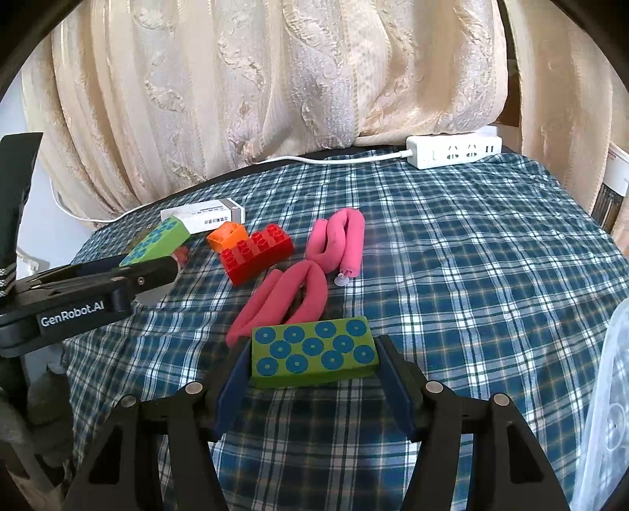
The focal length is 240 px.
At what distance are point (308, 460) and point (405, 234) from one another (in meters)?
0.19

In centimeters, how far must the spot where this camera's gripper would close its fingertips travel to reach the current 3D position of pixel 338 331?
2.0

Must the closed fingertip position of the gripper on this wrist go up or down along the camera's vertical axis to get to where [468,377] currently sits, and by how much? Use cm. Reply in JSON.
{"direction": "down", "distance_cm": 2.1}

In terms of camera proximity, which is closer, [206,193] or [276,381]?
[276,381]

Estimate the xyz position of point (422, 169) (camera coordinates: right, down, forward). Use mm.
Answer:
(151, -153, 298)

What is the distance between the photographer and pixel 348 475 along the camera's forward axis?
0.297 ft

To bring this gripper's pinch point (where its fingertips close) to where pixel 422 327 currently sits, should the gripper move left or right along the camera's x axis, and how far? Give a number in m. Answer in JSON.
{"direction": "right", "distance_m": 0.066}

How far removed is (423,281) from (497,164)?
308 millimetres

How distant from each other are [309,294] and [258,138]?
1.184 ft

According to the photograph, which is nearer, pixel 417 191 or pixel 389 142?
pixel 417 191

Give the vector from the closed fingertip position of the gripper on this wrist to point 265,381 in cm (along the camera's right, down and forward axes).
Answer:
(-2.4, 1.1, -2.8)

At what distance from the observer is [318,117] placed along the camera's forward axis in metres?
0.32

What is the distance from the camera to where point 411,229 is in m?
0.21

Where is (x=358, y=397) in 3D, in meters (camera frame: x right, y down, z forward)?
(0.023, 0.066, 0.120)

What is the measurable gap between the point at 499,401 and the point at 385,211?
211mm

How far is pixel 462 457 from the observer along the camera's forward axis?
3.15 inches

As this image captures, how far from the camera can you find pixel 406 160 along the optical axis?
1.061ft

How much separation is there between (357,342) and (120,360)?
0.732 feet

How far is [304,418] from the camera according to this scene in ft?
0.39

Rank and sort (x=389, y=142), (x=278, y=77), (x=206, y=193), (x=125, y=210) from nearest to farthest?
(x=278, y=77), (x=389, y=142), (x=206, y=193), (x=125, y=210)

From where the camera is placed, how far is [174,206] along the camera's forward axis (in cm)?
41.6

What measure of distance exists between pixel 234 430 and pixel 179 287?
0.16 m

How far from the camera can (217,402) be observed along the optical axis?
0.07 metres

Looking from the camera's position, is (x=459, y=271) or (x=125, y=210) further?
(x=125, y=210)

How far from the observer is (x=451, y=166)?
293mm

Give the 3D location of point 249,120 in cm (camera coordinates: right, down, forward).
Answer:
(-12.1, -28.2, 35.8)

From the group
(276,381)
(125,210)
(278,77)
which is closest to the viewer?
(276,381)
